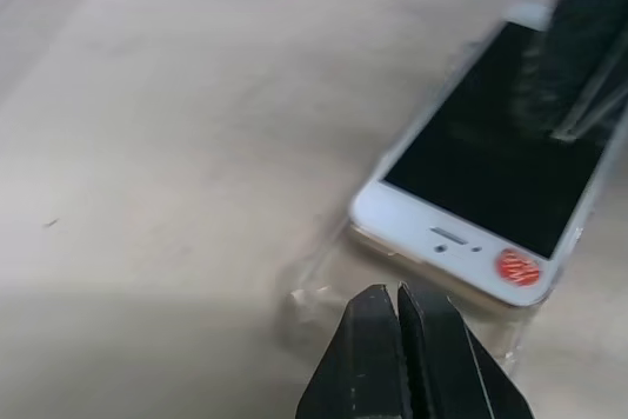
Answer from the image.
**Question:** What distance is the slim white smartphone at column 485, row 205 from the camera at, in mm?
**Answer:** Estimated at 128 millimeters.

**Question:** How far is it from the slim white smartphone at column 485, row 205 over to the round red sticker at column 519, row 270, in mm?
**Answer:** About 22 millimeters apart.

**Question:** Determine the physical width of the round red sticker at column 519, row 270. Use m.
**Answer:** About 0.011 meters, judging by the image.

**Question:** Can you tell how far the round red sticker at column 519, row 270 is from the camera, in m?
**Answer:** Its depth is about 0.117 meters.

